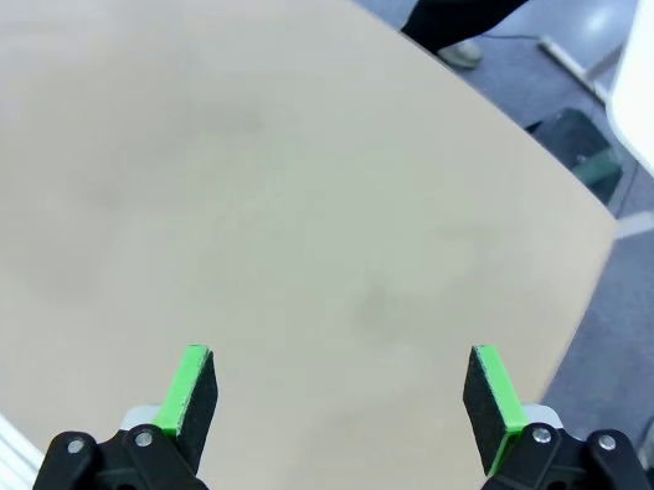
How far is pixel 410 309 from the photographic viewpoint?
42.9 cm

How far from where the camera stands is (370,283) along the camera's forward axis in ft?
1.400

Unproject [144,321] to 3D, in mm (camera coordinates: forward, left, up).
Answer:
(387, 167, -71)

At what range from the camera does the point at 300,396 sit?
398 millimetres

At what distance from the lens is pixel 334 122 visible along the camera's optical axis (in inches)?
17.72

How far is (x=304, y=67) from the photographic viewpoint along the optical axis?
45.6 centimetres

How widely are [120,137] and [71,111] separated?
0.070 metres

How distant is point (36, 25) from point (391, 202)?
18.50 inches

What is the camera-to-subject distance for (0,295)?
0.364 meters

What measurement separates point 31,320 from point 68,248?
81 millimetres

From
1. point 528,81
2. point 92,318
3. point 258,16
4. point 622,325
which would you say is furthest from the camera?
point 528,81

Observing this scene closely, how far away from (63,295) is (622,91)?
0.774 metres

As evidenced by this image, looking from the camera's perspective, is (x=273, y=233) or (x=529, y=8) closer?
(x=273, y=233)

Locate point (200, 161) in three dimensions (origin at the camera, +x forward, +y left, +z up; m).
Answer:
(0.420, 0.123, 0.080)

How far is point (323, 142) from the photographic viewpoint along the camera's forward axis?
0.444 m

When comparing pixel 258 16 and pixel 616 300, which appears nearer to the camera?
pixel 258 16

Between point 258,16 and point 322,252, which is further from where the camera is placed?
point 258,16

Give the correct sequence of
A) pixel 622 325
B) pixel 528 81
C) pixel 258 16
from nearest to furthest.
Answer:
1. pixel 258 16
2. pixel 622 325
3. pixel 528 81

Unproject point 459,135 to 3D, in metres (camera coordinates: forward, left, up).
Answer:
(0.472, -0.146, 0.120)

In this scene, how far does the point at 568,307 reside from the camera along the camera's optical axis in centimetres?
46.0

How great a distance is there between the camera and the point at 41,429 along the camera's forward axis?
349mm

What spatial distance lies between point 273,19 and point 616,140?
1.762 m

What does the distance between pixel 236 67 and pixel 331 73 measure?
102 mm
